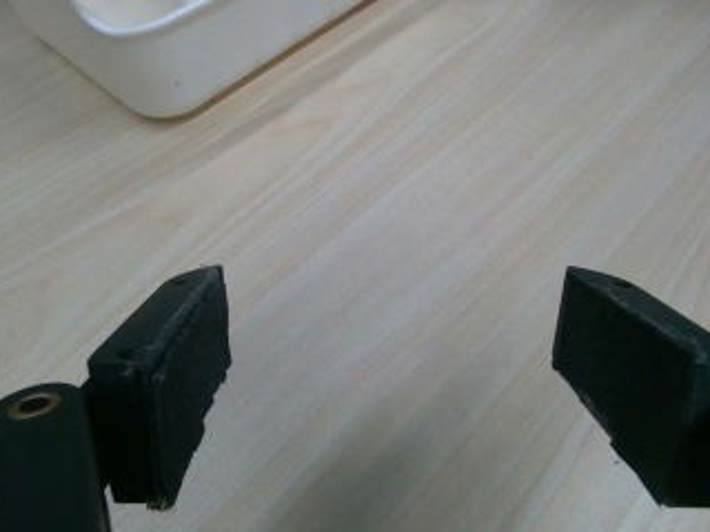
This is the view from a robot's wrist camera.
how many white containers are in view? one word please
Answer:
one
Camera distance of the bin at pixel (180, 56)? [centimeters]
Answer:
19.2
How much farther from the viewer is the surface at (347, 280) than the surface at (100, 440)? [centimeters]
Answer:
11.1
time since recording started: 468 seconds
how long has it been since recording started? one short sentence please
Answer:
it's been 468 seconds since recording started.
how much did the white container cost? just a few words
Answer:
can't tell from the photo
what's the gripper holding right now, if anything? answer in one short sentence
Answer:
the gripper isn't holding anything.
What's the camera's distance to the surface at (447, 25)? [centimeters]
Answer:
25.9
